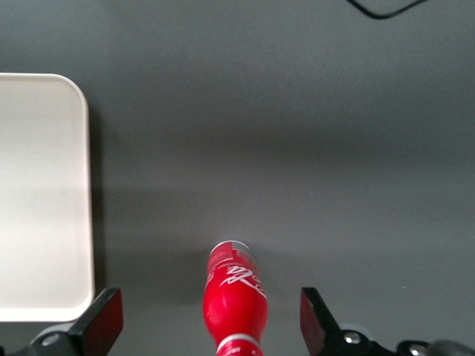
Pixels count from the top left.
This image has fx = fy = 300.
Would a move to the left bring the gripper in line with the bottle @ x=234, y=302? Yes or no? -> no
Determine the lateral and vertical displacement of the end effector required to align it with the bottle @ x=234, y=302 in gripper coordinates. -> Shift 1.5 centimetres right and 3.6 centimetres down.
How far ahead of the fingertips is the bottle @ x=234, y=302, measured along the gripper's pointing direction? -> Still 5.8 centimetres.
